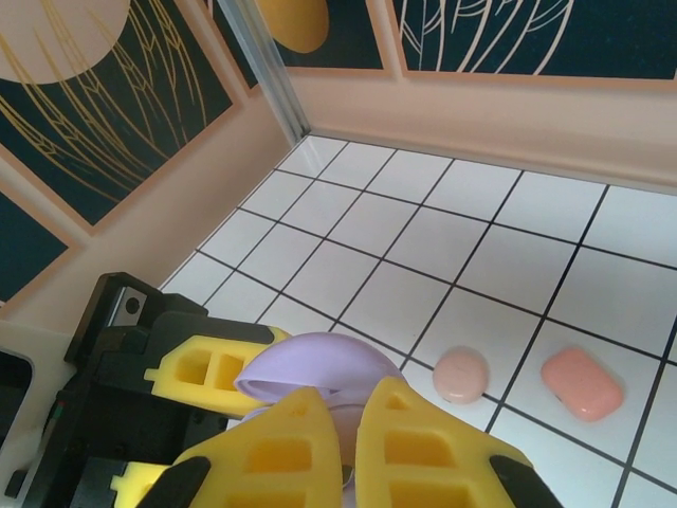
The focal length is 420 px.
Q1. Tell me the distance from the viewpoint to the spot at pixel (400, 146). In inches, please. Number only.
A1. 26.5

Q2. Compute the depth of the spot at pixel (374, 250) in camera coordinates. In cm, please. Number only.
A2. 54.7

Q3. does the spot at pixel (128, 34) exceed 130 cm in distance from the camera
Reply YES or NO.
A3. NO.

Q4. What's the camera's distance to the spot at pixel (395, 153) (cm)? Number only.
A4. 66.2

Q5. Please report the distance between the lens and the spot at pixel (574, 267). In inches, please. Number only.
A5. 17.2

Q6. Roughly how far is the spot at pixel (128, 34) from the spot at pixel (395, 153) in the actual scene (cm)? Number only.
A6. 41.8

